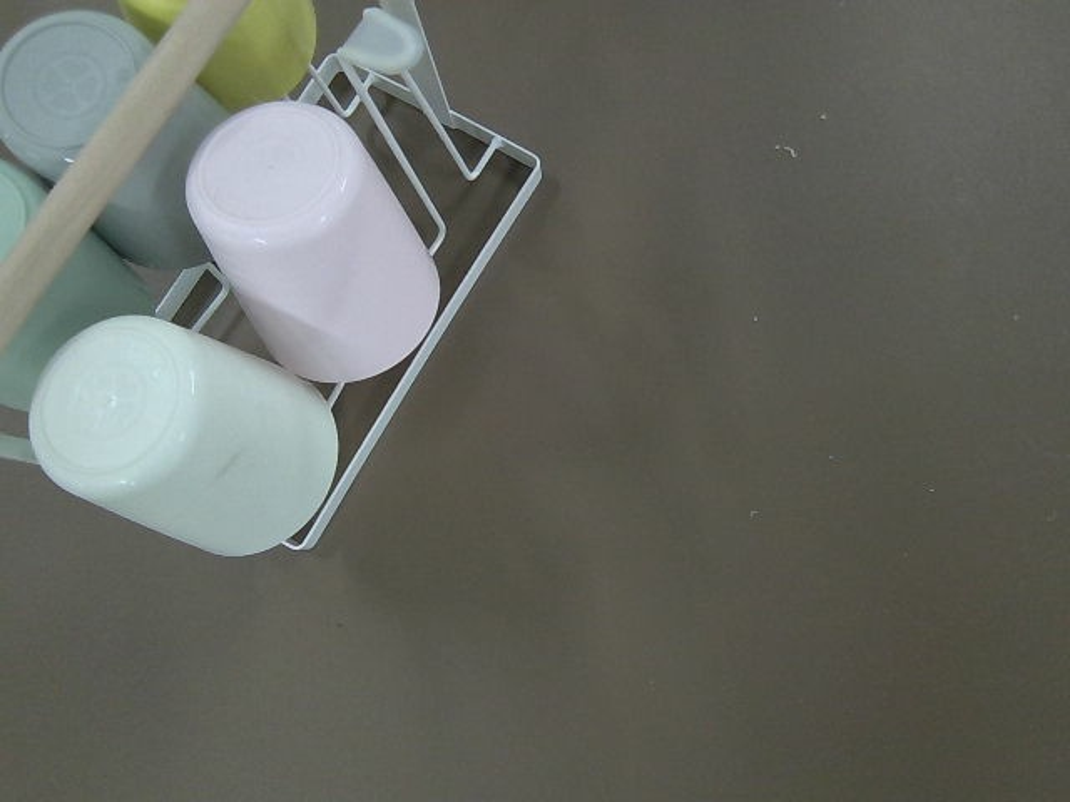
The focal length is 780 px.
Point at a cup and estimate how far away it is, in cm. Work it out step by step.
Location: (325, 259)
Edge pixels: (237, 116), (387, 366)
Span in pixels = √((387 − 237)² + (366 − 116)²) = 292 px
Actual span ≈ 10.0 cm
Distance = focal length × actual span / span in pixels = 780 × 10.0 / 292 = 26.7 cm
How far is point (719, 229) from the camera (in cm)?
39.5
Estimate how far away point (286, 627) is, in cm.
37.2
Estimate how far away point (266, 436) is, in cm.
25.7
